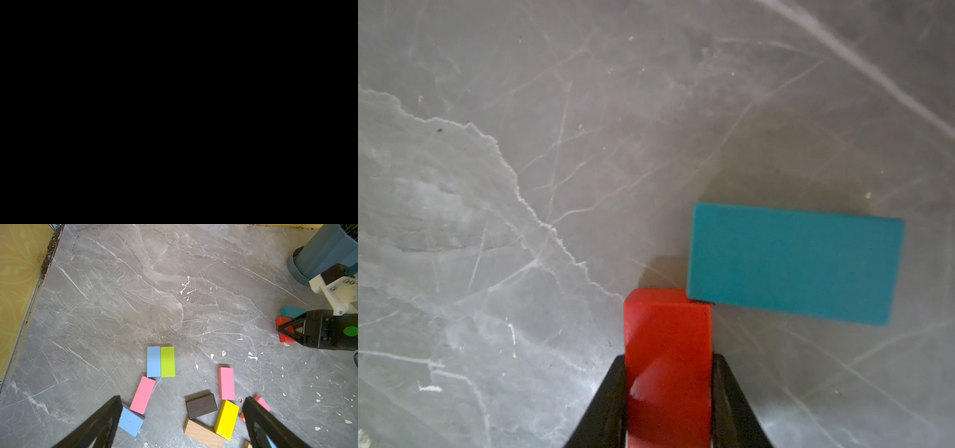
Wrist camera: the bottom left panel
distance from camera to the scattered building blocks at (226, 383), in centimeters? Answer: Roughly 26.7 centimeters from the viewpoint.
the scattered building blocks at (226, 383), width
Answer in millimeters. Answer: Roughly 33 millimeters.
